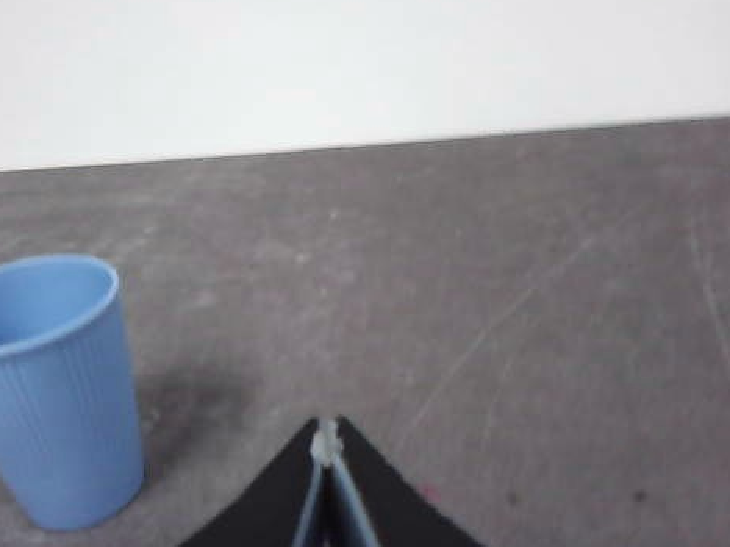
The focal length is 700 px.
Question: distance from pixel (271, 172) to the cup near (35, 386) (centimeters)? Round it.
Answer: Approximately 49 cm.

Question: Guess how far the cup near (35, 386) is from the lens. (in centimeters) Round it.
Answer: That's 25 cm.

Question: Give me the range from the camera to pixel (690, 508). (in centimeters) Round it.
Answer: Its depth is about 29 cm.

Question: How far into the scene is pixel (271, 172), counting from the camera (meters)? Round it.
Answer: 0.72 m.

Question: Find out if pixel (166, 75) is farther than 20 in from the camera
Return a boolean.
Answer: true

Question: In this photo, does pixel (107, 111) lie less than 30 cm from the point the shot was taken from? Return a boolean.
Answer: false

